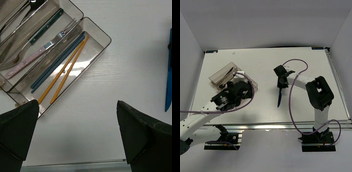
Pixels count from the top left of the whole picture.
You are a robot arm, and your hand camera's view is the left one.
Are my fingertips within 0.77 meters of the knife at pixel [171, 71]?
yes
